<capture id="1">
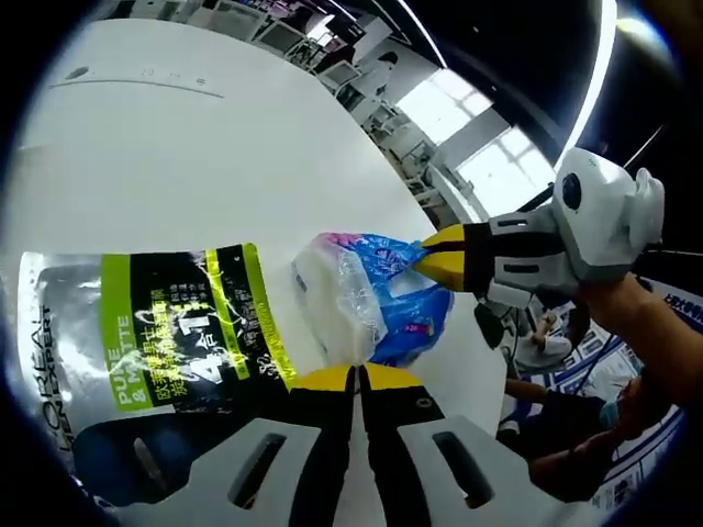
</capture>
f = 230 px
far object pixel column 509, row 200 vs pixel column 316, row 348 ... pixel column 509, row 200
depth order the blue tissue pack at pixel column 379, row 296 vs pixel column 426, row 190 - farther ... pixel column 426, row 190
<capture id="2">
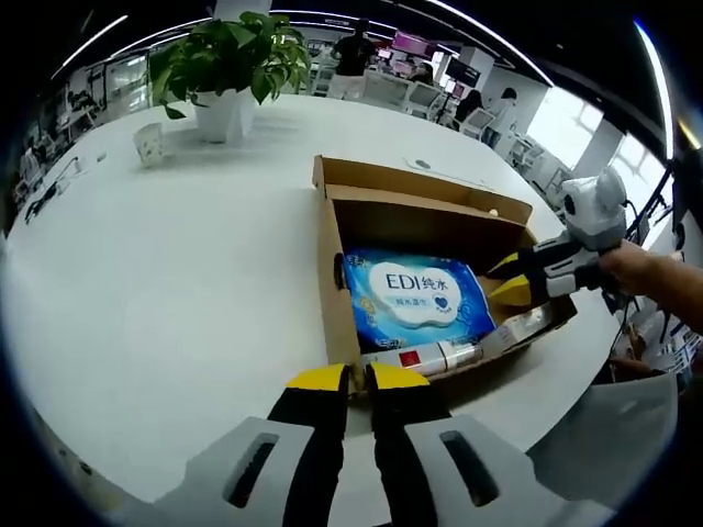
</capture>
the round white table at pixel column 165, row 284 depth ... 190 mm
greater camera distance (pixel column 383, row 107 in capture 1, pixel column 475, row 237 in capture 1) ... pixel column 383, row 107 in capture 1
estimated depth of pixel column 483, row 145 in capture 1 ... 3713 mm
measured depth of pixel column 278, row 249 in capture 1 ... 158 mm
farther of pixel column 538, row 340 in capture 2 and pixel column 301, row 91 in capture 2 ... pixel column 301, row 91 in capture 2
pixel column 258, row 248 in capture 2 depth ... 254 mm
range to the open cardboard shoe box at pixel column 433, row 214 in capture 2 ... 232 mm
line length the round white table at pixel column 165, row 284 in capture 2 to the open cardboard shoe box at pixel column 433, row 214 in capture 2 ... 305 mm
